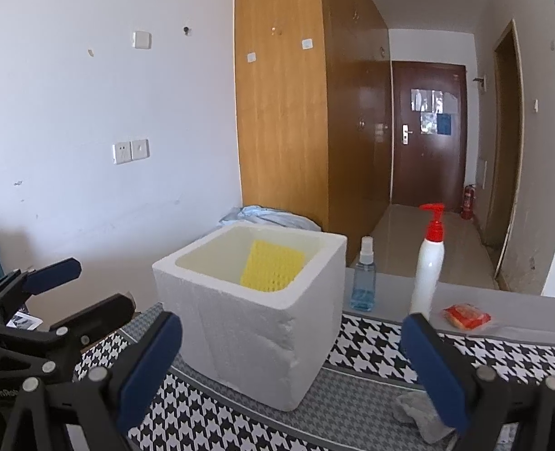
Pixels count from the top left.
What is the distance between the camera and the surface at <319, 246>?
=> 0.35 m
What is the distance between the camera and the surface at <83, 58>?
=> 0.75 m
What is the distance between the camera and the surface at <271, 408>?
=> 0.28 m
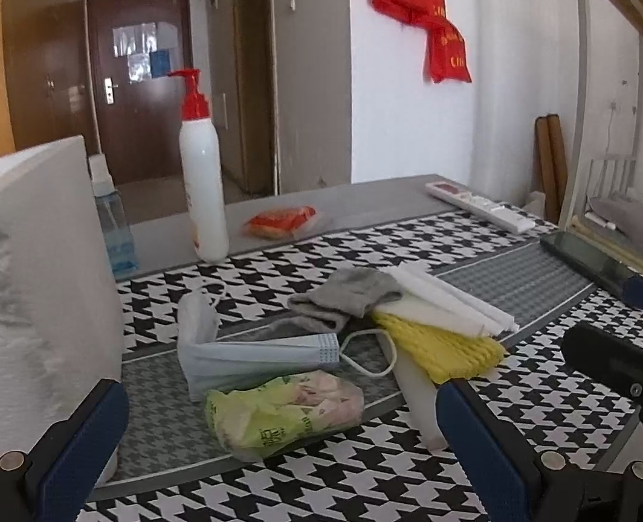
What is the distance between the camera and the surface at <5, 254>?
=> 0.09 m
What is the distance between the camera and the surface at <431, 321>?
=> 0.25 m
What is the distance between the camera and the surface at <26, 124>?
=> 1.05 m
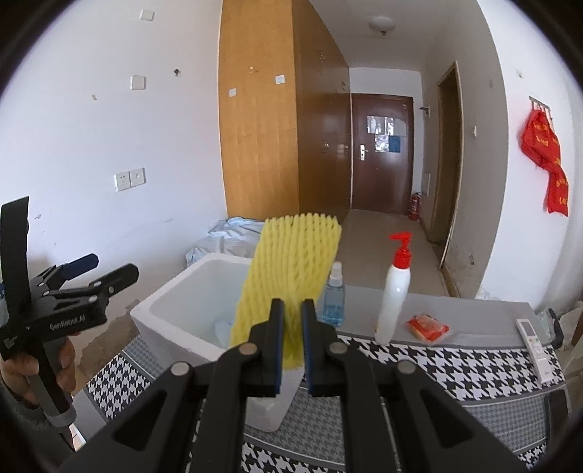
What is the distance between the camera and the surface at <324, 332>?
=> 0.09 m
What is the distance between the camera and the surface at <276, 146>?
=> 1.31 m
What is the distance between the camera and the surface at <255, 77>?
=> 1.14 m
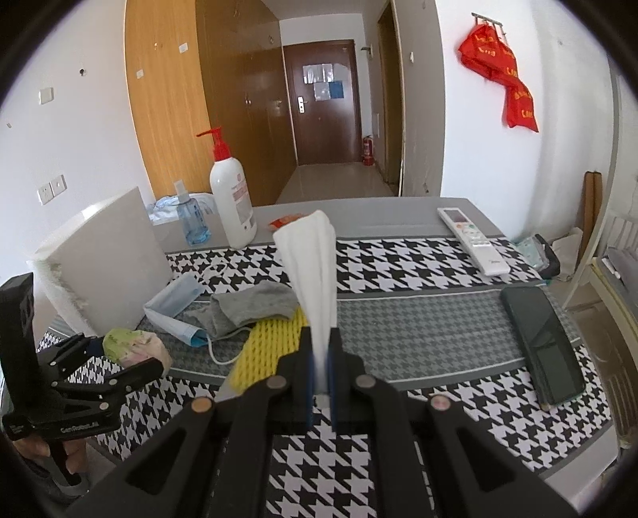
What is the distance between the camera and the surface at <304, 234>?
=> 0.15 m
What is the distance between the camera and the surface at <319, 392>?
=> 0.10 m
What is the distance between the camera and the surface at <309, 194>?
=> 2.58 m
